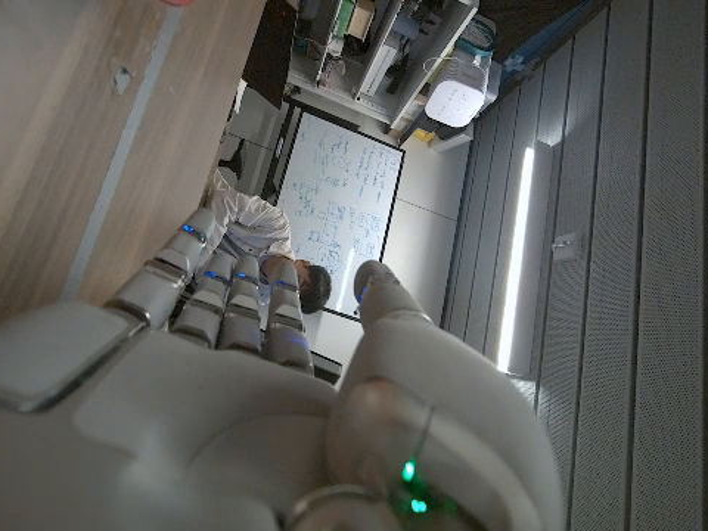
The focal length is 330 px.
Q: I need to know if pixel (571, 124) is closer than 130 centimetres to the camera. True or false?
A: false
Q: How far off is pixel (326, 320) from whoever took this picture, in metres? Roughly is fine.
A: about 2.29 metres
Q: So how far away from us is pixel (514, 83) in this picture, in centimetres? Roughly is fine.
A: about 271 centimetres
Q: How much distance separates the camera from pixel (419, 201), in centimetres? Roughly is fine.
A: about 271 centimetres
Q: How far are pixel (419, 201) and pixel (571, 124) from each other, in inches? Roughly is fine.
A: about 40 inches
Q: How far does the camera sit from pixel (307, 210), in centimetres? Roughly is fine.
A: about 206 centimetres
